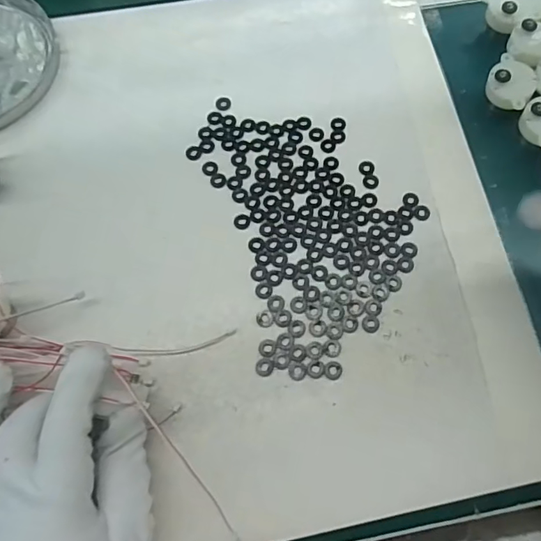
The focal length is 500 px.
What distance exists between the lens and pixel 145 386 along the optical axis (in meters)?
0.292

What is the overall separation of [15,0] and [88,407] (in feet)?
1.073

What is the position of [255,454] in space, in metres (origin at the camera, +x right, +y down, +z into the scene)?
(-0.006, 0.100, 0.282)

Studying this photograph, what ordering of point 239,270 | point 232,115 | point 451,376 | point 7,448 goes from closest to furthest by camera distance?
point 7,448, point 451,376, point 239,270, point 232,115

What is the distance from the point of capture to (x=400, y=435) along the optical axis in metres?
0.280

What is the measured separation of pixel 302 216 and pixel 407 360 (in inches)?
4.45

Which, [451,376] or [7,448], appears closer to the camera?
[7,448]

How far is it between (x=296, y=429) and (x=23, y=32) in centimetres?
35.5

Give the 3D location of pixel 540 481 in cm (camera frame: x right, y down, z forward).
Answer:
(14.8, 11.5, 26.2)

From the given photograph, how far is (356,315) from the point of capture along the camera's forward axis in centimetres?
30.1

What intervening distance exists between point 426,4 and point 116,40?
0.793 ft

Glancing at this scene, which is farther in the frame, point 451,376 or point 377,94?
point 377,94

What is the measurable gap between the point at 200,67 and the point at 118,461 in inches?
10.55

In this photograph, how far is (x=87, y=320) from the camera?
1.040ft

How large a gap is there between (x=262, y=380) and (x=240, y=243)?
0.087m

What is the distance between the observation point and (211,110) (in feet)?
1.170

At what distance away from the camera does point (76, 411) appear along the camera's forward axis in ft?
0.839

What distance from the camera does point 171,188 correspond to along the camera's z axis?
0.344 metres

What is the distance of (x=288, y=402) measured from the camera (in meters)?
0.291

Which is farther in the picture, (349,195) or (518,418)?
(349,195)

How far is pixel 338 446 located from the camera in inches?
11.10

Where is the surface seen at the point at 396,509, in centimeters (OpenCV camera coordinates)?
(6.9, 12.8, 26.9)

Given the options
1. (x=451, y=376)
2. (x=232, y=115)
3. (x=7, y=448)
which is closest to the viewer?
(x=7, y=448)
